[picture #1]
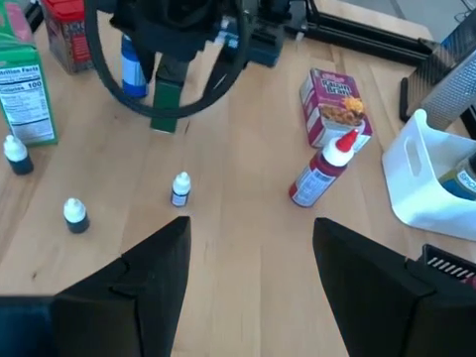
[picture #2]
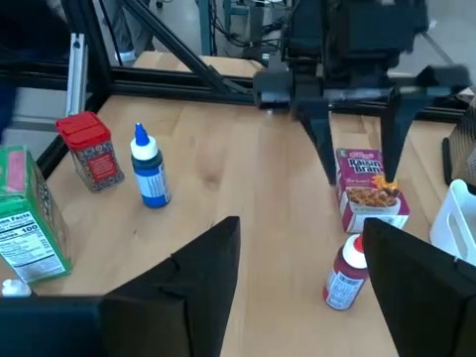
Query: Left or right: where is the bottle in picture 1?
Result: right
